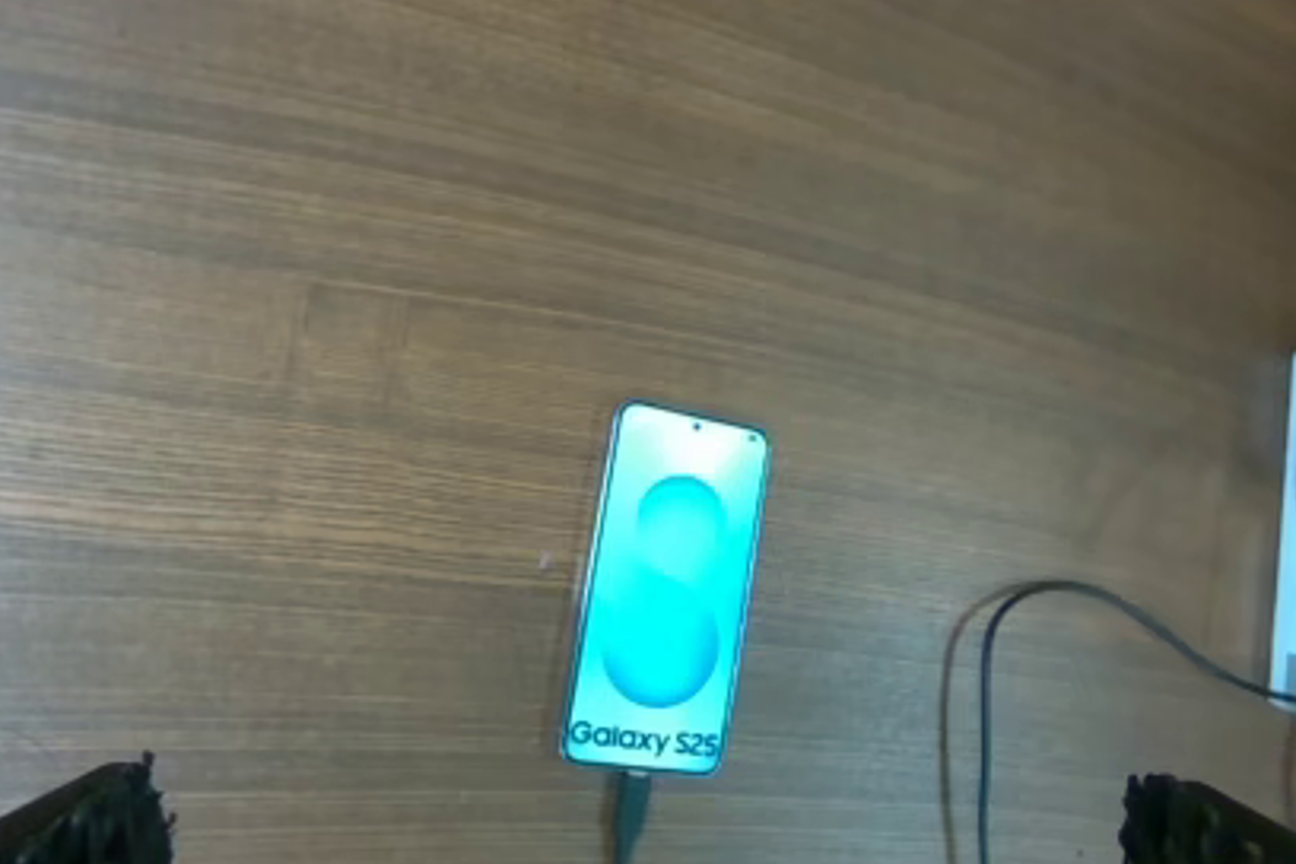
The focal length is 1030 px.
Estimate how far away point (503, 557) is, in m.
0.40
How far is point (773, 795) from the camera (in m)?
0.44
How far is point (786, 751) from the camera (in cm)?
44.7
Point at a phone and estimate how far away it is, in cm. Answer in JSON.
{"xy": [659, 624], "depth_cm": 41.7}
